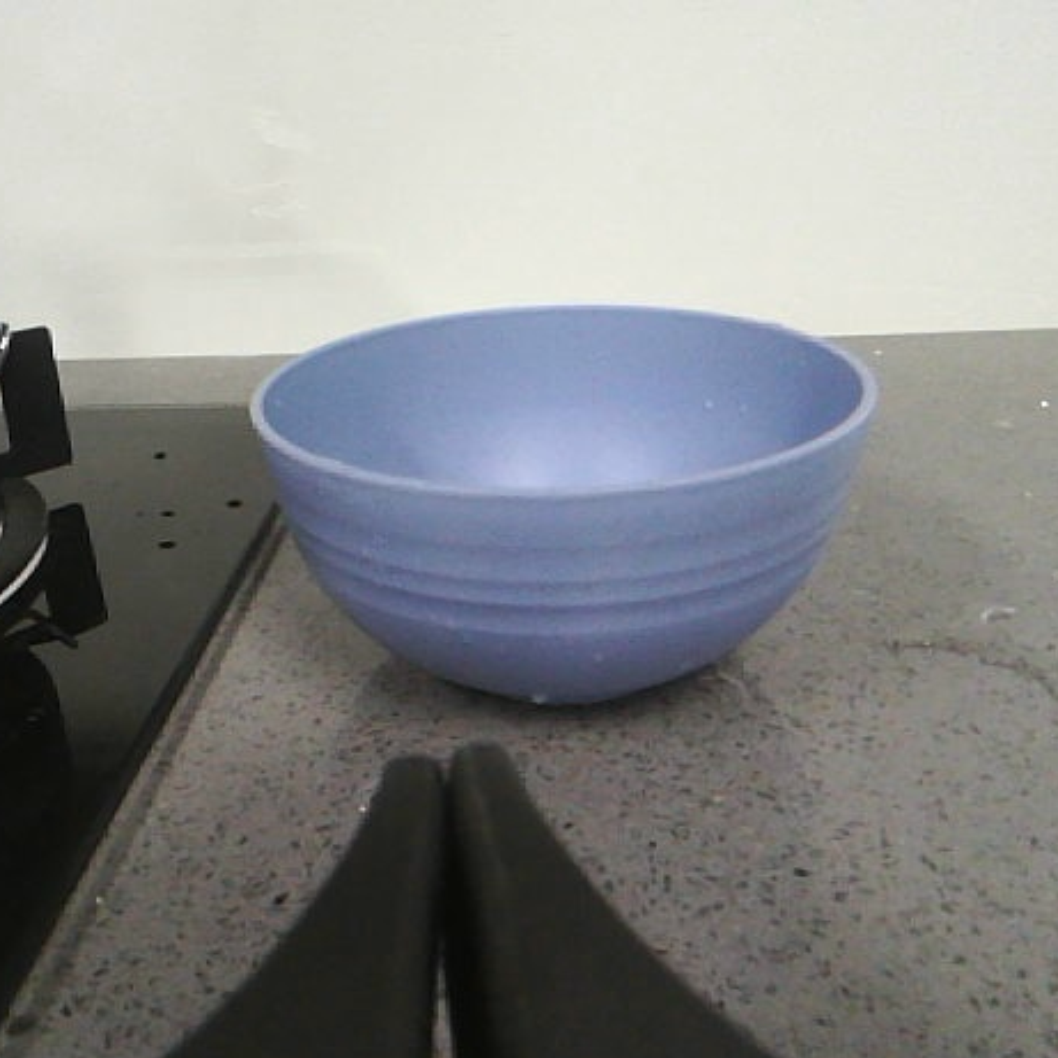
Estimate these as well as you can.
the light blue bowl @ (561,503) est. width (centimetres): 12.2
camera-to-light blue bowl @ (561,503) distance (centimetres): 21.1
